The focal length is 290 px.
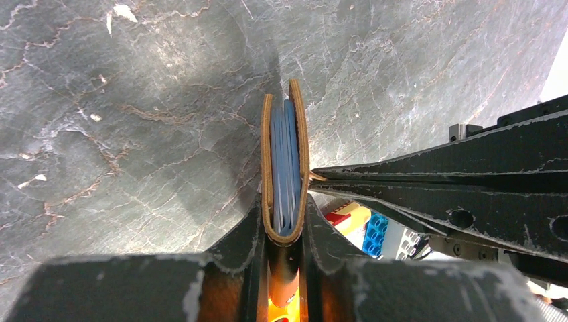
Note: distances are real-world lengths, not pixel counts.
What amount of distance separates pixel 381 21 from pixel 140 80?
0.153 metres

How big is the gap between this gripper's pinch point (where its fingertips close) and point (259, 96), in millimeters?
56

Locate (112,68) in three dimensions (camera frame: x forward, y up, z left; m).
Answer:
(0.112, 0.036, 0.069)

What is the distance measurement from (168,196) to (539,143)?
0.161 m

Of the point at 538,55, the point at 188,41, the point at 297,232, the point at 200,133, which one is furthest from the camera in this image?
the point at 538,55

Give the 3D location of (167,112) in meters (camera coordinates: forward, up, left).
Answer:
(0.132, 0.023, 0.055)

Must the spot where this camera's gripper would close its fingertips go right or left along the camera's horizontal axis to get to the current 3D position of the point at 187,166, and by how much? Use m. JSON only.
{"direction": "left", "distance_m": 0.051}

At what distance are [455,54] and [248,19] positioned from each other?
8.75 inches

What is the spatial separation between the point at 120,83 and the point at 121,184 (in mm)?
46

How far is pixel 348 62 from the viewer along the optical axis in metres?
0.187

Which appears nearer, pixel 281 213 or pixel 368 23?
pixel 281 213

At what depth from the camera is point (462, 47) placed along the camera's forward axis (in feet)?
0.886

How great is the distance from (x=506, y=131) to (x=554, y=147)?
15mm

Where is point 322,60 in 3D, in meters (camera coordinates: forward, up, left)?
(0.174, 0.061, -0.020)

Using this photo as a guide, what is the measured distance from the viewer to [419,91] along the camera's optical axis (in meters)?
0.257

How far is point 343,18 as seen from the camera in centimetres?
16.9

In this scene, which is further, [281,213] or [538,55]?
[538,55]

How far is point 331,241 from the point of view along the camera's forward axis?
0.084 metres

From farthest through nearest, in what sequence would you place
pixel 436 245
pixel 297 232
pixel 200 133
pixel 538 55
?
pixel 538 55
pixel 436 245
pixel 200 133
pixel 297 232

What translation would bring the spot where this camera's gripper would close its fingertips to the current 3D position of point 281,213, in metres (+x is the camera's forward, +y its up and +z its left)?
(-0.046, 0.000, 0.001)

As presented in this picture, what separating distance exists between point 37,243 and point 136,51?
9.2 centimetres

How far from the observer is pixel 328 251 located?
76mm

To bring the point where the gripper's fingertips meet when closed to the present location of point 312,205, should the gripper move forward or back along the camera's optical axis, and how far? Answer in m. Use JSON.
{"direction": "back", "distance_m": 0.030}

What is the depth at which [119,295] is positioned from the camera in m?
0.031

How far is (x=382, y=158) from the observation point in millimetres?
268

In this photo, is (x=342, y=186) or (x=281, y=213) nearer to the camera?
(x=281, y=213)

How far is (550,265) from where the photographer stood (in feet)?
0.411
